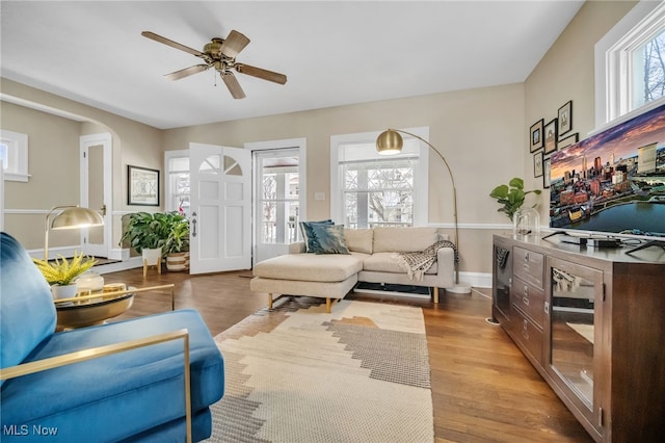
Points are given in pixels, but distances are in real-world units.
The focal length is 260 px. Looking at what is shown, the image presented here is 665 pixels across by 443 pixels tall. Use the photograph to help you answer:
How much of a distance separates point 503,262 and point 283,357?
1.83m

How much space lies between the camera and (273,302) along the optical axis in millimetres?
2891

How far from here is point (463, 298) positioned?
2.98 metres

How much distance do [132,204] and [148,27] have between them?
3408 mm

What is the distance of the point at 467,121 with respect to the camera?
3.50 m

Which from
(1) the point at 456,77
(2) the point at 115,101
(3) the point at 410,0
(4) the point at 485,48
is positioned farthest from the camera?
(2) the point at 115,101

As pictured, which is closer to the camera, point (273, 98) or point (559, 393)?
point (559, 393)

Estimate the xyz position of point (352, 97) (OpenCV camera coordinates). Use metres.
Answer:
(0.29, -1.77, 3.75)

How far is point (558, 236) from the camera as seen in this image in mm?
1931

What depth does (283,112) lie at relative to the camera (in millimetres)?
4316

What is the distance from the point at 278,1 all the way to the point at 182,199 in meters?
4.19

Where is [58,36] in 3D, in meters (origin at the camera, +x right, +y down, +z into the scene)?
(-2.56, -1.72, 2.46)

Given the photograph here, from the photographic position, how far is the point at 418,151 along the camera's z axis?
3.75 metres

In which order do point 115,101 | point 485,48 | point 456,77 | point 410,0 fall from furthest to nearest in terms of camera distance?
1. point 115,101
2. point 456,77
3. point 485,48
4. point 410,0

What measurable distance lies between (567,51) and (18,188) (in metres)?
7.30

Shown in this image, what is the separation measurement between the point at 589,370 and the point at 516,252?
88cm

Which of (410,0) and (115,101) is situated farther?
(115,101)

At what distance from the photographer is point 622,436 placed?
3.05 feet

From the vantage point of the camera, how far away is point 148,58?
279 centimetres

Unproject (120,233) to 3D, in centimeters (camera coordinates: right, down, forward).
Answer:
(-375, 21, 463)

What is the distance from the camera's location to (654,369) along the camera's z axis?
92cm

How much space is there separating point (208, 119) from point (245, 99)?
49.9 inches

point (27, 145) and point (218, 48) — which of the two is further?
point (27, 145)
